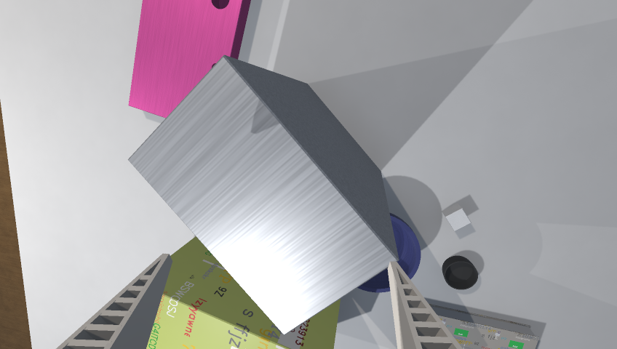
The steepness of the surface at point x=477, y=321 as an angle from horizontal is 86°.
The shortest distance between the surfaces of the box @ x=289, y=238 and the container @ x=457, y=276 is 12.8 cm.
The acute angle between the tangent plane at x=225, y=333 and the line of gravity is 90°.
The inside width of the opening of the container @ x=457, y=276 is 3.3 cm.
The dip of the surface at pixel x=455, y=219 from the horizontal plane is 0°.
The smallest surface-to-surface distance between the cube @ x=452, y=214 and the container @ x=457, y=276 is 3.7 cm.
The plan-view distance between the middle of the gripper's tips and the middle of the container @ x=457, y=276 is 19.0 cm.
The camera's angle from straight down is 16°.
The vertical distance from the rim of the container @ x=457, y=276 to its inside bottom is 1.3 cm.
